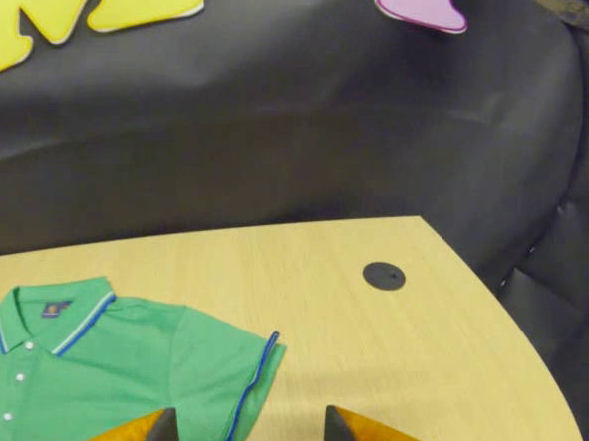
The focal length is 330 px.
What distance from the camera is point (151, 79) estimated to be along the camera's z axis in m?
0.338

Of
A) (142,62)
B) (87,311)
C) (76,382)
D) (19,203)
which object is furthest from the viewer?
(19,203)

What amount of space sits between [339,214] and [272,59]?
284mm

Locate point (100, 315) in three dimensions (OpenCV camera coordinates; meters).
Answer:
(-0.212, 0.112, 0.293)

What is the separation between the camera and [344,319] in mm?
313

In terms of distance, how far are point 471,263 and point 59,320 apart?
72.3 cm

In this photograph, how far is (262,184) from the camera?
1.491 feet

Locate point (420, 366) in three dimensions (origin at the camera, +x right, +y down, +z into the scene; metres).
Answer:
(0.121, 0.145, 0.254)

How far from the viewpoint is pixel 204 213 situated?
1.507ft

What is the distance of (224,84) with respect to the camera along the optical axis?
1.186 ft

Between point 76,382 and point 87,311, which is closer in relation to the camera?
point 76,382

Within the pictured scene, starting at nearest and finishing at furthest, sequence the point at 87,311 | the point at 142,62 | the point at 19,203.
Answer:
the point at 87,311, the point at 142,62, the point at 19,203

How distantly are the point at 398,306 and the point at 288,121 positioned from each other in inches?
11.29

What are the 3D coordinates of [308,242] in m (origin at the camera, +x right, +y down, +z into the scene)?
(0.020, 0.034, 0.447)

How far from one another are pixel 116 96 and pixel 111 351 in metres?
0.342

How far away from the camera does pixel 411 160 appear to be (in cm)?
47.6

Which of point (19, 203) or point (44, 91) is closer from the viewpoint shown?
point (44, 91)

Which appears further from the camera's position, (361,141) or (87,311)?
(361,141)

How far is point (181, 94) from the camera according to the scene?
0.357 meters

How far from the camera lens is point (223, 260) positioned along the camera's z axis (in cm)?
40.3

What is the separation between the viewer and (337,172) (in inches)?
18.43

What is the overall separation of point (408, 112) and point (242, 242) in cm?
32.2

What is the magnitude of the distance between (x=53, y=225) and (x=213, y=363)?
36.7cm
